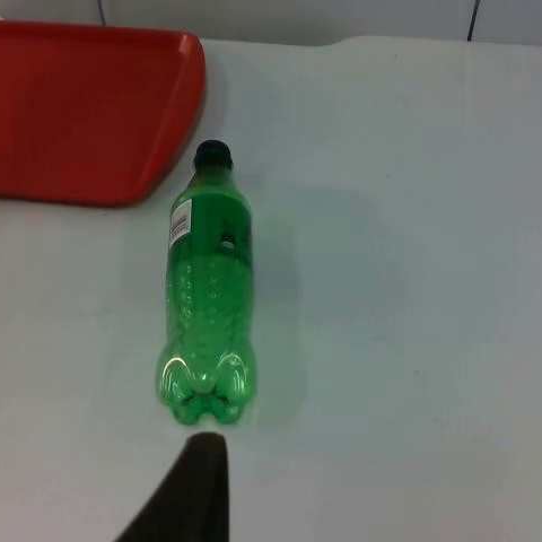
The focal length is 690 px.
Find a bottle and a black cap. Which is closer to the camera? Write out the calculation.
Bottle: pixel (206, 367), depth ≈ 40.7 cm
Black cap: pixel (212, 153), depth ≈ 54.6 cm
Compare the depths: 40.7 < 54.6
Closer: bottle
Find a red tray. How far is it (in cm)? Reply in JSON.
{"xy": [68, 113], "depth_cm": 64.6}
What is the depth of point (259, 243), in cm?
54.1
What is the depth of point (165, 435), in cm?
43.5
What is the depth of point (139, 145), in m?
0.615
